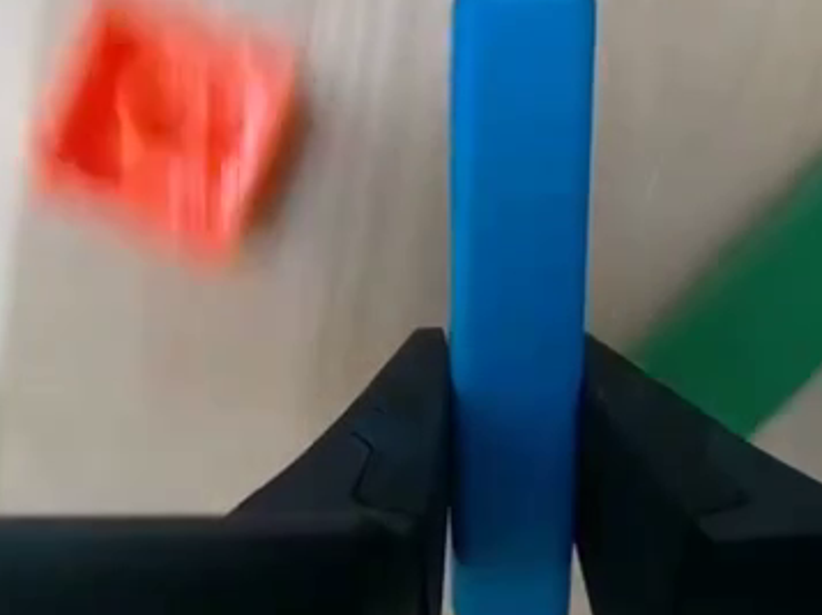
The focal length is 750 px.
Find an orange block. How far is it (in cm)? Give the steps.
Position in the image: (169, 116)
Endpoints: (61, 73), (284, 171)
Size in pixels = √((284 - 61)² + (171 - 73)²) = 244 px
Real size ≈ 4.0 cm
Depth = focal length × real size / size in pixels = 750 × 4.0 / 244 = 12.3 cm
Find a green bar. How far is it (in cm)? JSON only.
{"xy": [802, 275], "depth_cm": 12.8}
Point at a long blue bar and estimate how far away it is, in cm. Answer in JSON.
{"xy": [521, 240], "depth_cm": 8.1}
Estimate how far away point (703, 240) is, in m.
0.140
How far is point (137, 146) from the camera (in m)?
0.112
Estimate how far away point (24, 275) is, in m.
0.134
